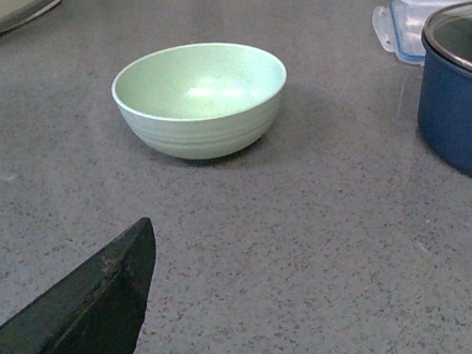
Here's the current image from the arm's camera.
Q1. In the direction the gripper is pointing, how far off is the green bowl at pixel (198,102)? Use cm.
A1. 31.7 cm

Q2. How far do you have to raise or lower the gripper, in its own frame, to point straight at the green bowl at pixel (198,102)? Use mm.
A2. Down 138 mm

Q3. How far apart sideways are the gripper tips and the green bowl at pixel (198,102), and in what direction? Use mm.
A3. Left 107 mm

